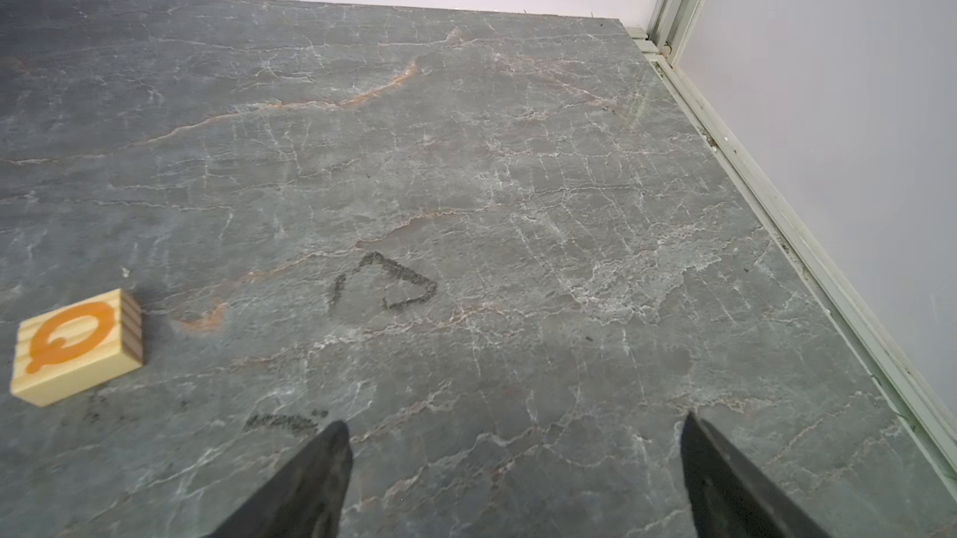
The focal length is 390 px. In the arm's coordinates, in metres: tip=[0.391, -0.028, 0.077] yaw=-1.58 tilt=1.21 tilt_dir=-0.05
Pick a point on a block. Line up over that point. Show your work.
Block: at (78, 345)
Spot straight below the gripper: (499, 499)
Error right in the picture ≈ -0.158 m
Error up in the picture ≈ 0.039 m
Picture right, in the arm's axes = (cos(yaw), sin(yaw)) = (cos(-1.58), sin(-1.58)) = (-0.009, -1.000)
Picture up, in the arm's axes = (-sin(yaw), cos(yaw)) = (1.000, -0.009)
Move = error right × picture right + error up × picture up = -0.158 × (-0.009, -1.000) + 0.039 × (1.000, -0.009) = (0.040, 0.158) m
Goal = tip + move = (0.391, -0.028) + (0.040, 0.158) = (0.431, 0.130) m
Length of the move = √(0.040² + 0.158²) = 0.163 m
Lined up to begin with (within 0.02 m)? 0.163 ≥ 0.02, so no
